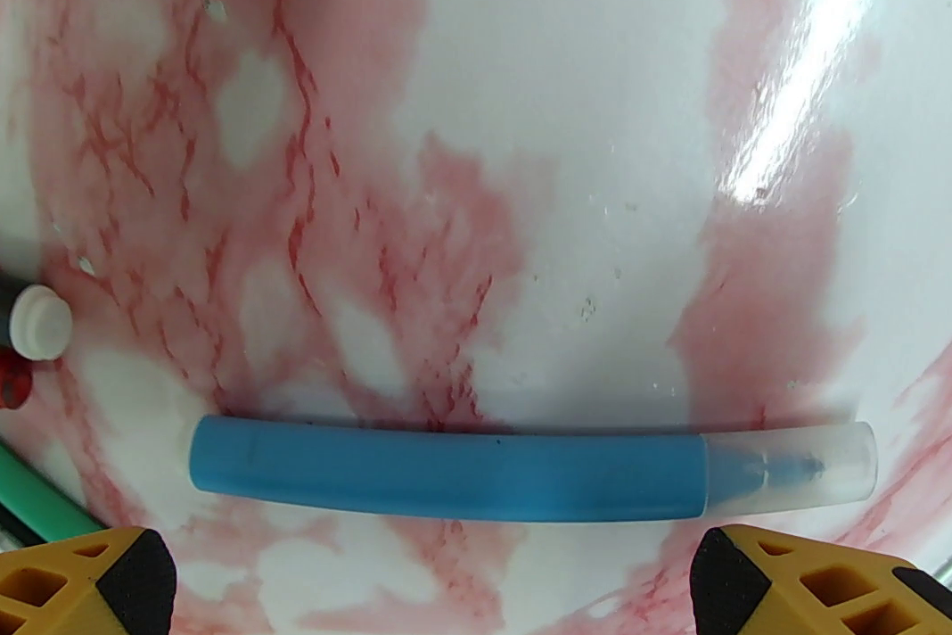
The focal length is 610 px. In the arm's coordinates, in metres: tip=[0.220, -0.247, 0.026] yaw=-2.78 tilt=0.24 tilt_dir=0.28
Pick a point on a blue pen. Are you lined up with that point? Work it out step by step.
Blue pen: pixel (446, 467)
Going straight down, the gripper lands at: (409, 517)
Offset right in the image ≈ 0.005 m
Offset up in the image ≈ 0.010 m
Image right, in the arm's axes = (cos(yaw), sin(yaw)) = (cos(-2.78), sin(-2.78)) = (-0.935, -0.354)
Image up, in the arm's axes = (-sin(yaw), cos(yaw)) = (0.354, -0.935)
Move = offset right × image right + offset up × image up = 0.005 × (-0.935, -0.354) + 0.010 × (0.354, -0.935) = (-0.001, -0.011) m
New position = tip + move = (0.220, -0.247) + (-0.001, -0.011) = (0.219, -0.258) m
Distance to move = √((-0.001)² + (-0.011)²) = 0.011 m
Lined up (within 0.02 m)? 0.011 < 0.02, so yes
